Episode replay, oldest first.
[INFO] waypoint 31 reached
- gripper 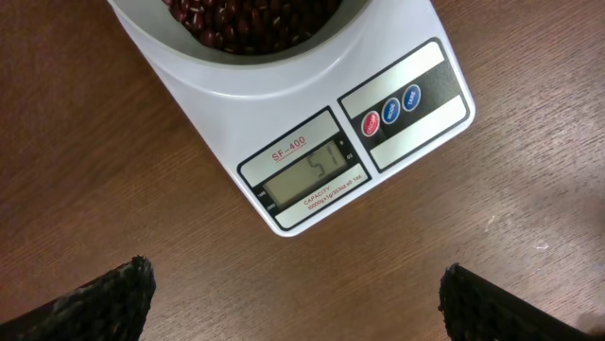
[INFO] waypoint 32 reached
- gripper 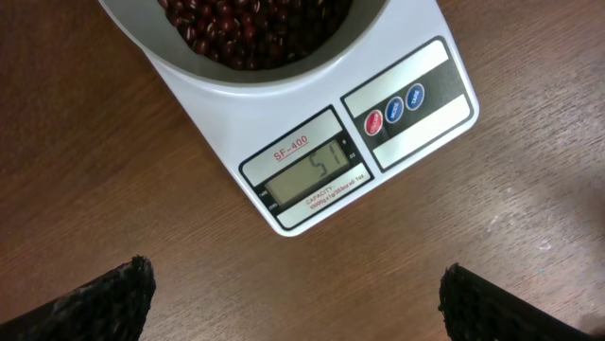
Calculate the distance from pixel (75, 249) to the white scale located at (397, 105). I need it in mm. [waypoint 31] The Euclidean distance from pixel (75, 249) to the white scale located at (397, 105) measures 245 millimeters.
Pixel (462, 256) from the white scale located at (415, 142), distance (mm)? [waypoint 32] Straight-line distance, pixel (462, 256) to the white scale located at (415, 142): 102 millimeters.
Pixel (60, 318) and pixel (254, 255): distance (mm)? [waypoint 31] Straight-line distance, pixel (60, 318) to pixel (254, 255): 168 millimeters.
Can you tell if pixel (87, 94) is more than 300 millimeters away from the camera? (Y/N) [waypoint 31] N
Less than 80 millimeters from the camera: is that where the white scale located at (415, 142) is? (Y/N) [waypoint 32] N
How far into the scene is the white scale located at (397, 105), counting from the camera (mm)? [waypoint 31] The white scale located at (397, 105) sits 187 millimeters from the camera.
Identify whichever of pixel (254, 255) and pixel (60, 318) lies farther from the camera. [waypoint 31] Comparing how far pixel (254, 255) and pixel (60, 318) are from the camera, the farther is pixel (254, 255).
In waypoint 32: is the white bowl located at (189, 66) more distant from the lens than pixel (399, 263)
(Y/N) N
